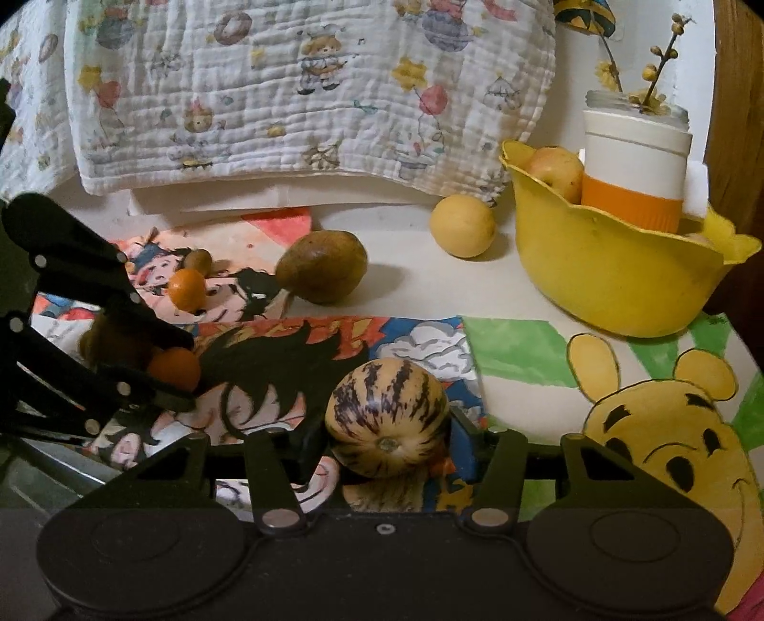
For the yellow round fruit seen at <462, 226>, is its width over 3 centimetres?
Yes
In this picture, how far from the camera is the orange fruit seen at <172, 369>, in cm? Just the number.
17.1
Which has more distance from the camera: the quilted printed cloth or the white-and-orange cup?
quilted printed cloth
